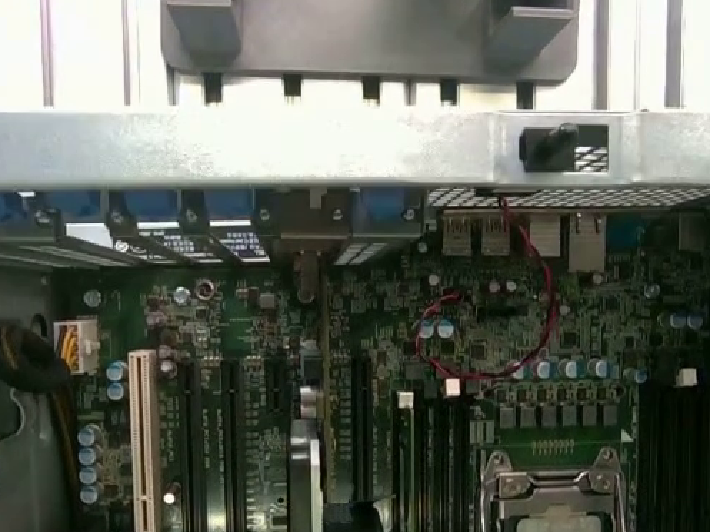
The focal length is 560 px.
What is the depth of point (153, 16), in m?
0.276
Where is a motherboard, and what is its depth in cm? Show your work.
Location: (490, 455)
Endpoints: (77, 403), (637, 413)
Span in the image = sqrt((637 - 77)^2 + (413 - 403)^2) = 560 px
Physical span ≈ 27.3 cm
Distance = focal length * physical span / span in the image = 560 * 27.3 / 560 = 27.3 cm
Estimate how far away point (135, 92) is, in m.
0.278
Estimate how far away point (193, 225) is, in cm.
15.8
